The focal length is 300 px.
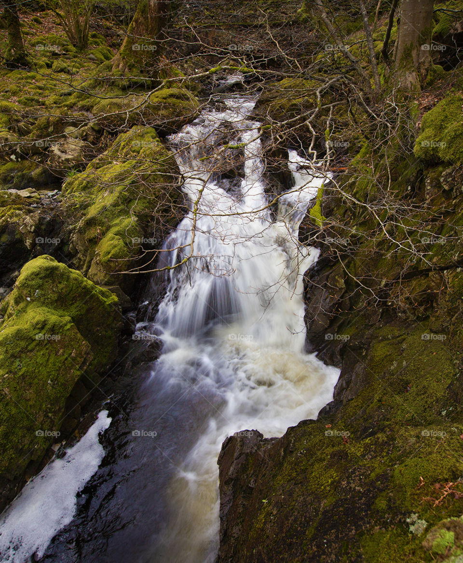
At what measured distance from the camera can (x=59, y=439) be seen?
4465mm

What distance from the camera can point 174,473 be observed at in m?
4.30

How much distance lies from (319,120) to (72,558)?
8.92 m

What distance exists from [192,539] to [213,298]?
14.6ft

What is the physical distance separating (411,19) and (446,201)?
3571 mm

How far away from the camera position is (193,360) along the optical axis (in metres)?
6.29

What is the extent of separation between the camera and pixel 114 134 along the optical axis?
963 cm

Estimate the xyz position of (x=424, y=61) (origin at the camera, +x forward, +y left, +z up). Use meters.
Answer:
(5.17, -3.35, 3.81)

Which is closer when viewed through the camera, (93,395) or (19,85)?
(93,395)

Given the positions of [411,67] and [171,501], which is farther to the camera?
[411,67]

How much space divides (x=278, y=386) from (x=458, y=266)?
3.42 meters

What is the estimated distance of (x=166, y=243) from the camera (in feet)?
24.0

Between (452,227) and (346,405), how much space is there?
2525 millimetres

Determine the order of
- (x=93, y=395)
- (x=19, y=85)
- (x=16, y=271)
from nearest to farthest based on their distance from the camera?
(x=93, y=395) < (x=16, y=271) < (x=19, y=85)

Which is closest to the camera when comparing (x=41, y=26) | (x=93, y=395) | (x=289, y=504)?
(x=289, y=504)

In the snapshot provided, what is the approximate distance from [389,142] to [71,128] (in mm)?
8639

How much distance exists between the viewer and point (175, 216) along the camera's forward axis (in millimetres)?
7574

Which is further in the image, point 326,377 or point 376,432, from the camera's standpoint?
point 326,377

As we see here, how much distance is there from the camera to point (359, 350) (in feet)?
14.5

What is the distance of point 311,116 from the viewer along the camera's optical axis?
4734 mm

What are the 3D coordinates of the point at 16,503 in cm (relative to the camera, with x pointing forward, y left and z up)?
(379, 274, -284)

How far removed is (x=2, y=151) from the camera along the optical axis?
30.3 ft

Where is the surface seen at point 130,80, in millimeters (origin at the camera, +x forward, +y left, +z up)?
(10297, 3499, 6948)
